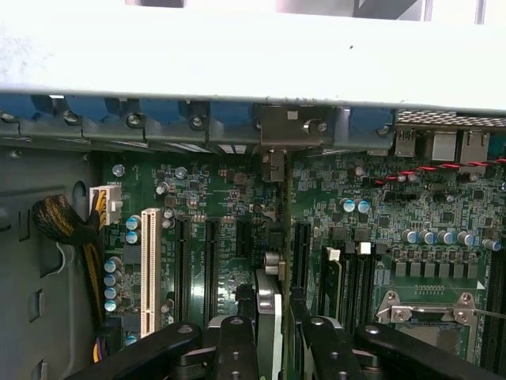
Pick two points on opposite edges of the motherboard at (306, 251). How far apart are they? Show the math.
True size: about 27.6 cm
Opposite edges: (104, 240), (490, 261)
Size in the image = sqrt((490 - 104)^2 + (261 - 240)^2) = 387 px
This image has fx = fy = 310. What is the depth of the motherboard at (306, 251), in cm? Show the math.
Depth = focal length * true size / size in the image = 310 * 27.6 / 387 = 22.1 cm
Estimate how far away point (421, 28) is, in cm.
6.1
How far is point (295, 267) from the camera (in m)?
0.216
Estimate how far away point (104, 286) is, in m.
0.213
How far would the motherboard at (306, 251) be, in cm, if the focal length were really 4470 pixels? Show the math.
Depth = focal length * true size / size in the image = 4470 * 27.6 / 387 = 318.8 cm
